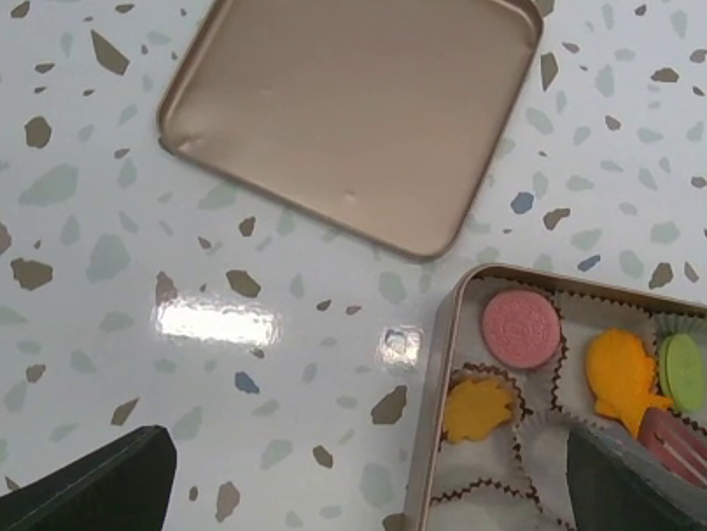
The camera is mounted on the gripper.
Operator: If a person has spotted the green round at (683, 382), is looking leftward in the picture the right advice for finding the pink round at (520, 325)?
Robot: yes
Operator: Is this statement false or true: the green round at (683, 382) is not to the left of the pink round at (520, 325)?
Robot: true
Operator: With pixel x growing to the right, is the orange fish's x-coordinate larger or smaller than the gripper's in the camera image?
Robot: larger
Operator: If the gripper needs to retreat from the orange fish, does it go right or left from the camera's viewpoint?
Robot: left
